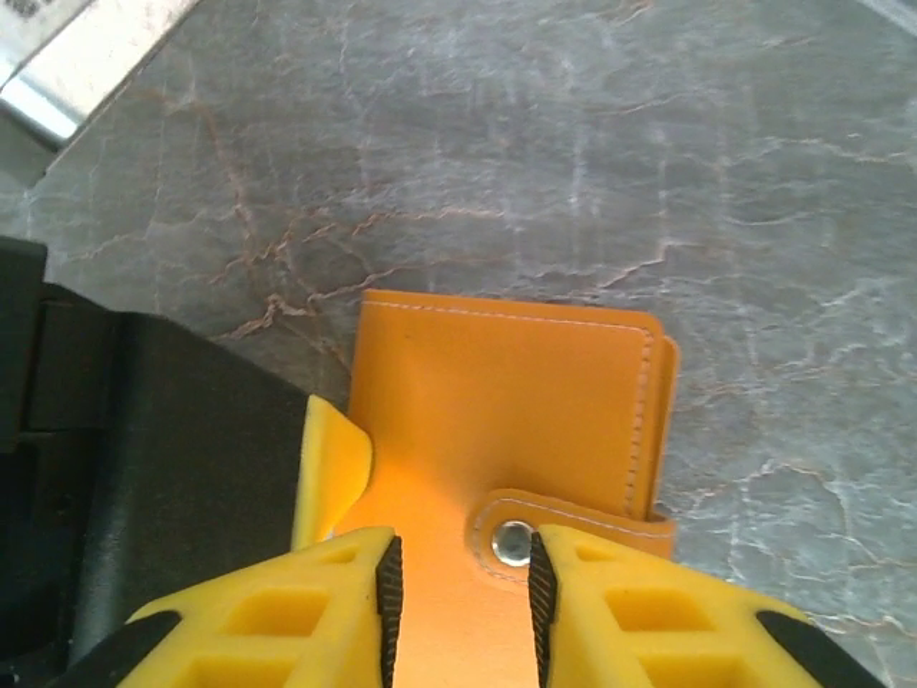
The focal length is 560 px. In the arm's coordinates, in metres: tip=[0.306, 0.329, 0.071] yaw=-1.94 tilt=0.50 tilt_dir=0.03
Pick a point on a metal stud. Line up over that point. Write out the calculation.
Metal stud: at (510, 541)
Going straight down, the gripper lands at: (497, 496)
Gap right in the picture ≈ 0.003 m
Gap up in the picture ≈ -0.010 m
Picture right, in the arm's axes = (cos(yaw), sin(yaw)) = (cos(-1.94), sin(-1.94)) = (-0.361, -0.933)
Picture up, in the arm's axes = (-sin(yaw), cos(yaw)) = (0.933, -0.361)
Move = gap right * picture right + gap up * picture up = 0.003 * (-0.361, -0.933) + (-0.010) * (0.933, -0.361) = (-0.010, 0.001) m
Target = tip + move = (0.306, 0.329) + (-0.010, 0.001) = (0.296, 0.330) m
Distance to move = sqrt((-0.010)^2 + 0.001^2) = 0.010 m
Lined up before the move (within 0.02 m)? 0.010 < 0.02, so yes
